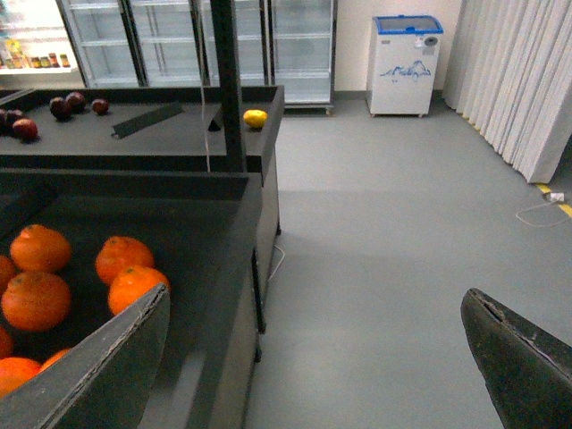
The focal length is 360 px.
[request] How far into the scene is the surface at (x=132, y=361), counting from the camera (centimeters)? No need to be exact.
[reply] 8 cm or so.
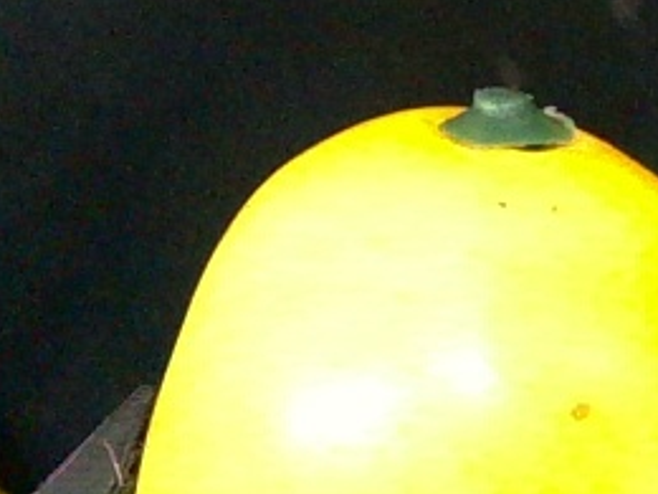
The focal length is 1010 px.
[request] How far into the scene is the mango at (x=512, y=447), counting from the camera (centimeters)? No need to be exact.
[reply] 7 cm or so.
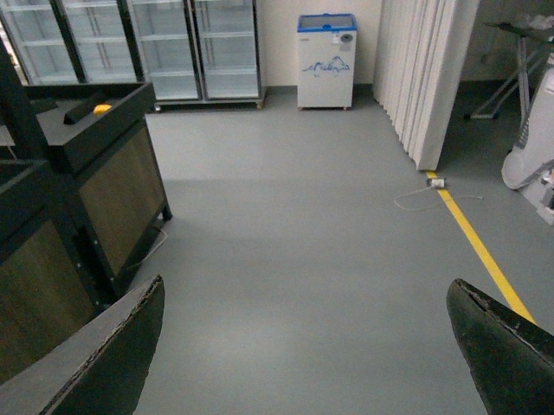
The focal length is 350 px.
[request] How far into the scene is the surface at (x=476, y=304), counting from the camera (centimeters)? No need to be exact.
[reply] 9 cm or so.
